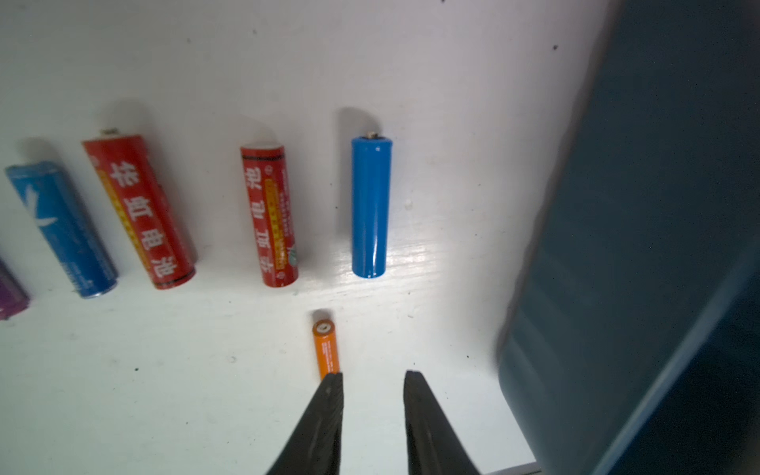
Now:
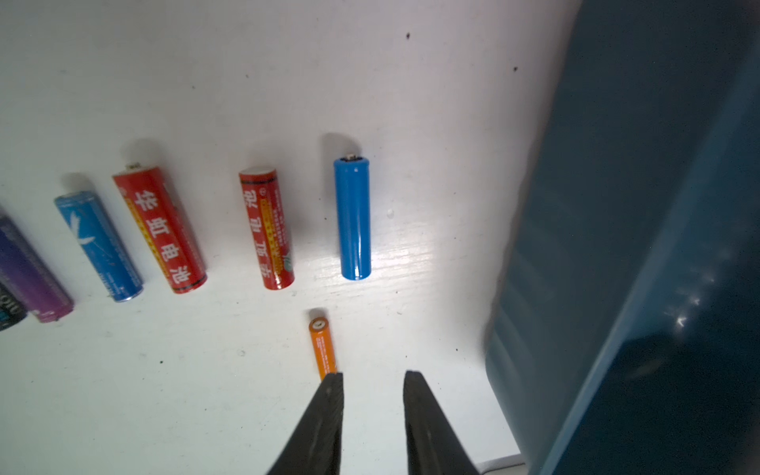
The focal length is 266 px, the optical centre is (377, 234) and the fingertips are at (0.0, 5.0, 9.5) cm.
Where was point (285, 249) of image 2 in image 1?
[290, 240]
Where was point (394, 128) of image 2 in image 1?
[419, 106]
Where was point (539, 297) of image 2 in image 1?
[574, 301]
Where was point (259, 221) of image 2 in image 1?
[262, 206]
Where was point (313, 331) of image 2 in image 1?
[317, 335]
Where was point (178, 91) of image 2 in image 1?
[169, 44]
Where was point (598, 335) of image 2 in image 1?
[670, 337]
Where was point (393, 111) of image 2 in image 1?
[420, 86]
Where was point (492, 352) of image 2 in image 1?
[508, 359]
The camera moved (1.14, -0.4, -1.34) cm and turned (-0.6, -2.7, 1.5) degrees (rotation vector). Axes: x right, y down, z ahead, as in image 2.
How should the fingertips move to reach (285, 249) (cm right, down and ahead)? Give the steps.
In image 1: (290, 240)
Lens distortion: small
Without the rotation = (290, 240) rotated by (0.6, 2.7, -1.5) degrees = (304, 239)
Disparity in x = 304 − 285 = 19 px
Pixels from centre = 304 − 377 = -73 px
Depth = (focal length × move right − pixels from centre × move ahead) / disparity = (266 × 1.14 − (-73) × (-1.34)) / 19 = (303.24 − 97.82) / 19 = 205.42 / 19 = 10.8 cm
Right of the camera = (x − centre x) × depth / focal length = (285 − 377) × 10.8 / 266 = -3.7 cm
Down from the camera = (y − centre y) × depth / focal length = (249 − 234) × 10.8 / 266 = 0.6 cm
From the fingertips = (right, down, depth) − fingertips = (-3.7, 0.6, 10.8) − (0.0, 5.0, 9.5) = (-3.7, -4.4, 1.3) cm
Between the fingers? no
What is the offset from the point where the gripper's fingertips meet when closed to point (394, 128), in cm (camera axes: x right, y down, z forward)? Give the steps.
In image 1: (419, 106)
Lens distortion: small
Without the rotation = (419, 106) rotated by (0.6, 2.7, -1.5) degrees = (429, 100)
Disparity in x = 429 − 394 = 35 px
Pixels from centre = 429 − 377 = 52 px
Depth = (focal length × move right − pixels from centre × move ahead) / disparity = (266 × 1.14 − 52 × (-1.34)) / 35 = (303.24 − (-69.68)) / 35 = 372.92 / 35 = 10.7 cm
Right of the camera ≈ 0.7 cm
Down from the camera ≈ -4.0 cm
From the fingertips = (right, down, depth) − fingertips = (0.7, -4.0, 10.7) − (0.0, 5.0, 9.5) = (0.7, -9.0, 1.2) cm
Between the fingers? no
